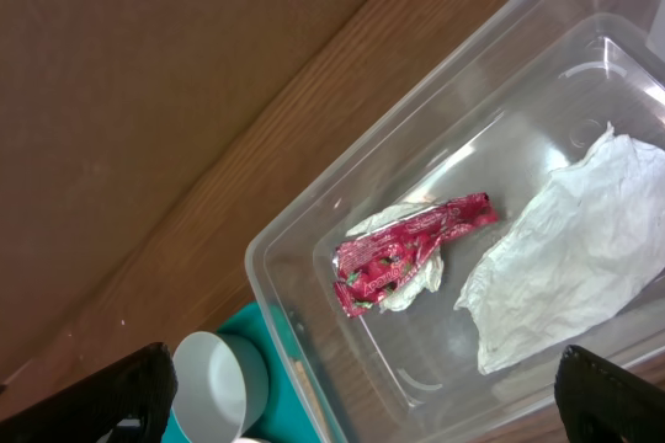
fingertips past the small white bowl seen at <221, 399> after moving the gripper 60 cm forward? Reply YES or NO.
YES
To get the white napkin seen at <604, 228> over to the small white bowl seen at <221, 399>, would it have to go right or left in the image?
Left
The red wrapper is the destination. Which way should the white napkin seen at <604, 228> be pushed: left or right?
Left
